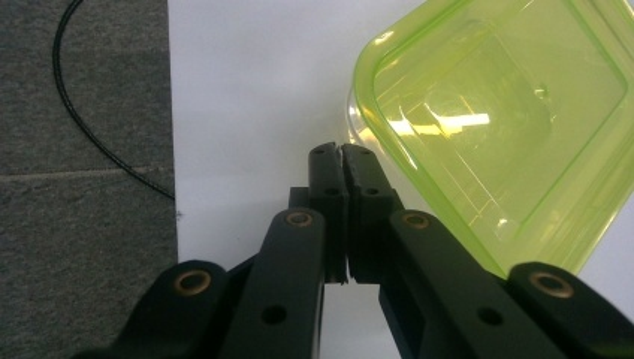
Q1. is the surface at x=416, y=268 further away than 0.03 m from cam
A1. yes

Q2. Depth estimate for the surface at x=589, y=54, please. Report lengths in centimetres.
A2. Around 21.1 cm.

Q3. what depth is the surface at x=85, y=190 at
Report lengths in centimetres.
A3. Looks like 70.1 cm.

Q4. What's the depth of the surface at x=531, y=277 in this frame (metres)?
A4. 0.062 m or so.

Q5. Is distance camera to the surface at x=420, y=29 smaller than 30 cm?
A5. yes

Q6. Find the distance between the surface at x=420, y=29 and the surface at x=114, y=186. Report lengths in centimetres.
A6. Around 75.0 cm.

